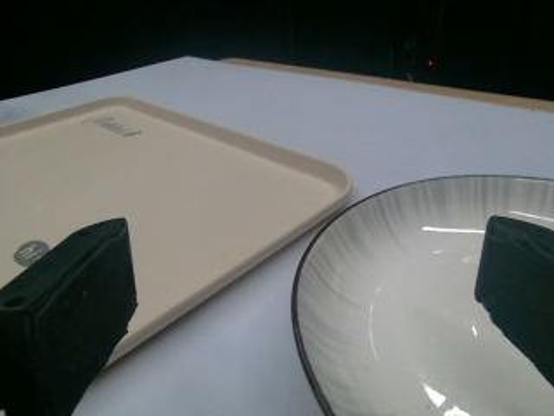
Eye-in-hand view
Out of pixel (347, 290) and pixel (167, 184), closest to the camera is pixel (347, 290).
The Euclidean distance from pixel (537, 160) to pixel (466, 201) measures 122 millimeters.
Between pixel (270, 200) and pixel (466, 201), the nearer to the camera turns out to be pixel (466, 201).
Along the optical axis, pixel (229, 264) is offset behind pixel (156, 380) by 51 millimeters.
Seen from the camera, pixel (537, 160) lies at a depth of 277 millimeters.
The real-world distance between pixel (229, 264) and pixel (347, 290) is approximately 66 millimeters.
